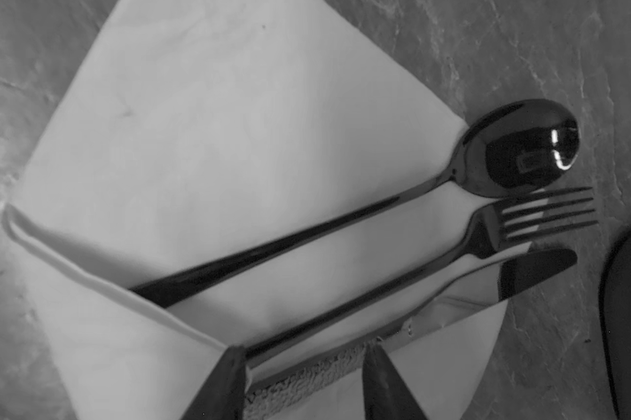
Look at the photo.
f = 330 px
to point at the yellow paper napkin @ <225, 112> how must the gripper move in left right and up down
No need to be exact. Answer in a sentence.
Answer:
Move the gripper 0.03 m left and 0.05 m up.
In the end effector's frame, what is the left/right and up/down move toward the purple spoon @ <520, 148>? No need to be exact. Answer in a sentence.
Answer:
Move 0.09 m right and 0.04 m up.
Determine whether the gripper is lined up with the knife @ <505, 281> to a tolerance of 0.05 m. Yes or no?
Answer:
no
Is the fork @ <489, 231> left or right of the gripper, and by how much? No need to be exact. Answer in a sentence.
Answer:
It's 0.09 m right.
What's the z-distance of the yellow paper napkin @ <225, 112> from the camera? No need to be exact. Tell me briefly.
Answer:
Roughly 0.11 m from the viewpoint.
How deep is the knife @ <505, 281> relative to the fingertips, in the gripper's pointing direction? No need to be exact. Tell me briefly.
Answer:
0.06 m along the approach axis.
